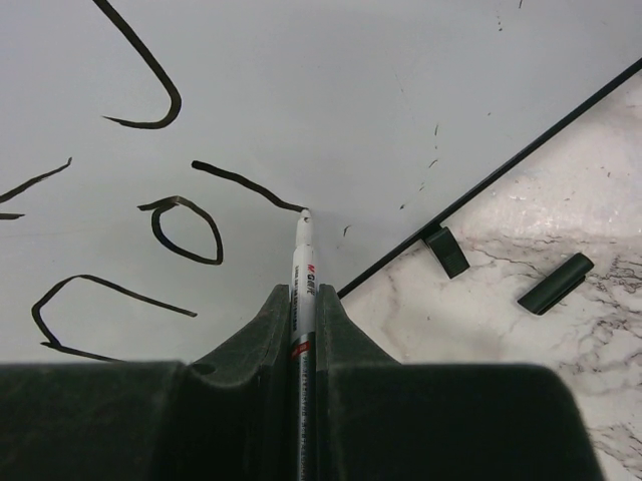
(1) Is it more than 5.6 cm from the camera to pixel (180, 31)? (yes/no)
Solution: Yes.
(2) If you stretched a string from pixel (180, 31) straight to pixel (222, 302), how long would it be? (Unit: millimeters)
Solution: ~130 mm.
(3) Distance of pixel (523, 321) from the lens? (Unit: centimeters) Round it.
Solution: ~22 cm.
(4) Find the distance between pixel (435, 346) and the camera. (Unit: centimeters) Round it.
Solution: ~23 cm.
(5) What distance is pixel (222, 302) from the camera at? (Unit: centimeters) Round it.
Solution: ~21 cm.
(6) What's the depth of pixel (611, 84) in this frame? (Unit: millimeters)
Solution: ~191 mm.
